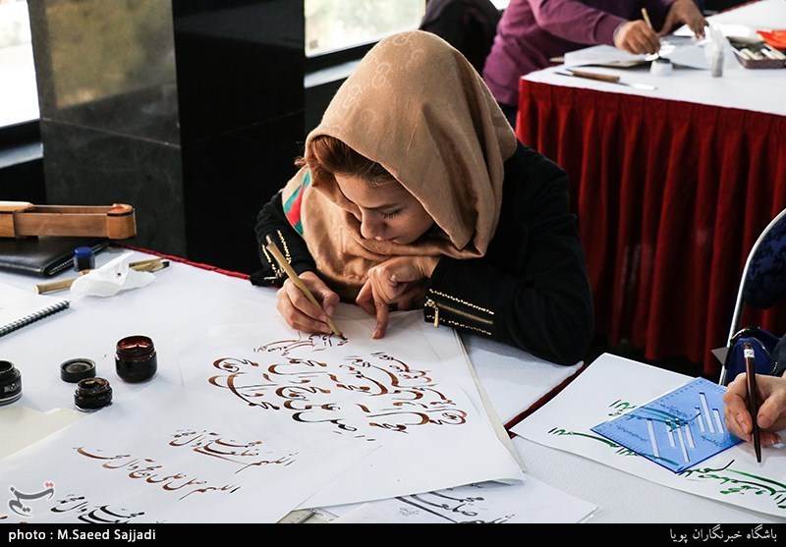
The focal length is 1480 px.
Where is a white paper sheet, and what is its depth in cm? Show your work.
Position in the image: (361, 401)
Edge pixels: (181, 342), (520, 465)
Span in pixels = √((520 - 181)² + (465 - 342)²) = 361 px
Physical span ≈ 45.7 cm
Distance from the camera = focal length × physical span / span in pixels = 1480 × 45.7 / 361 = 187.4 cm
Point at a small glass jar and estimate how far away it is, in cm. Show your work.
Position in the image: (136, 358)
Edge pixels: (133, 336), (138, 381)
Span in pixels = √((138 - 133)² + (381 - 336)²) = 45 px
Physical span ≈ 5.8 cm
Distance from the camera = focal length × physical span / span in pixels = 1480 × 5.8 / 45 = 190.8 cm
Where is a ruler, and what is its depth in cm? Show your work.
Position in the image: (674, 427)
Edge pixels: (591, 429), (721, 417)
Span in pixels = √((721 - 591)² + (429 - 417)²) = 131 px
Physical span ≈ 15.9 cm
Distance from the camera = focal length × physical span / span in pixels = 1480 × 15.9 / 131 = 179.6 cm
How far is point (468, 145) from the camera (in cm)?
194.8
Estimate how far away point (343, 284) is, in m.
2.17
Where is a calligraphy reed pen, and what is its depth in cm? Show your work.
Position in the image: (753, 396)
Edge pixels: (747, 342), (759, 463)
Span in pixels = √((759 - 747)² + (463 - 342)²) = 122 px
Physical span ≈ 14.6 cm
Distance from the camera = focal length × physical span / span in pixels = 1480 × 14.6 / 122 = 177.1 cm
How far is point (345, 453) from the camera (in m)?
1.73
